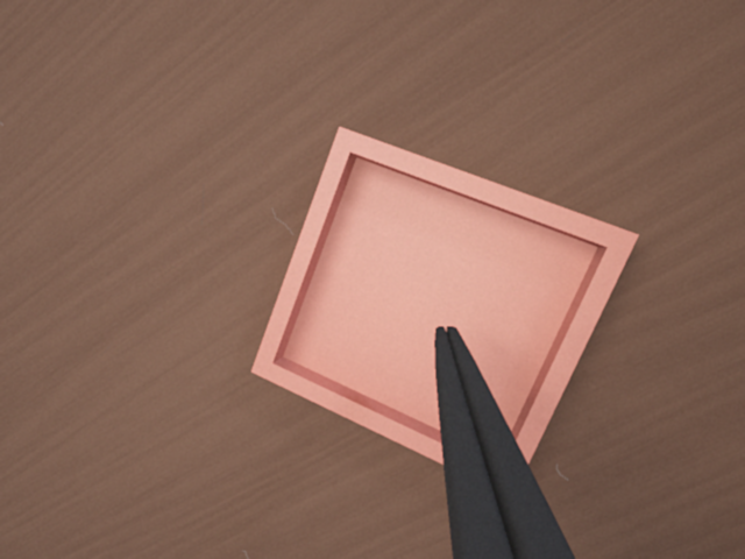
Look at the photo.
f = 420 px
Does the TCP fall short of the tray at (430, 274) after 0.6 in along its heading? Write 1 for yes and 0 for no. 1
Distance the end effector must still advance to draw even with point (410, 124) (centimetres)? The remaining forward travel before the fingers are even with point (410, 124) is 5.4 cm.
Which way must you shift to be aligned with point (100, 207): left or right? With respect to the fingers, point (100, 207) is located on the left.
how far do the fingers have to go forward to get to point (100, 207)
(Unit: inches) Ignoring sideways offset, point (100, 207) is ahead of the fingertips along the tool axis by 2.8 in.
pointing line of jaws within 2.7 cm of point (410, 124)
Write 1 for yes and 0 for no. 0
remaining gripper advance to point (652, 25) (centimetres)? The approach depth from the fingertips to point (652, 25) is about 4.9 cm.
